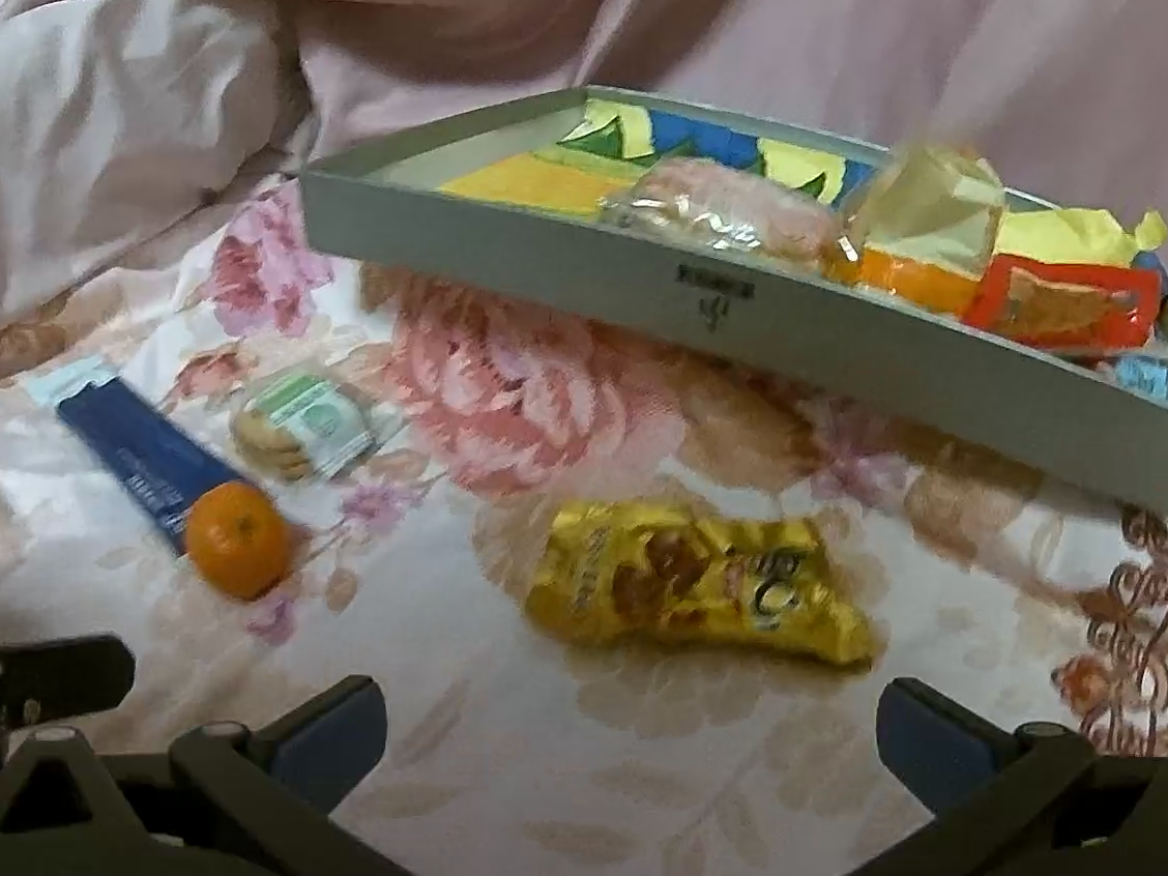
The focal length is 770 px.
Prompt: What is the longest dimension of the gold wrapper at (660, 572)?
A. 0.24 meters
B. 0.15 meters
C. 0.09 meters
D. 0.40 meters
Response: C

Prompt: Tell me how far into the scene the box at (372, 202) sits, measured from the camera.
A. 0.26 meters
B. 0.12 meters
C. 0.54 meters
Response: A

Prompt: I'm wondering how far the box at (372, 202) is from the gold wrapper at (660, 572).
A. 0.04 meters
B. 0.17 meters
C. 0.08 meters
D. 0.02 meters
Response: B

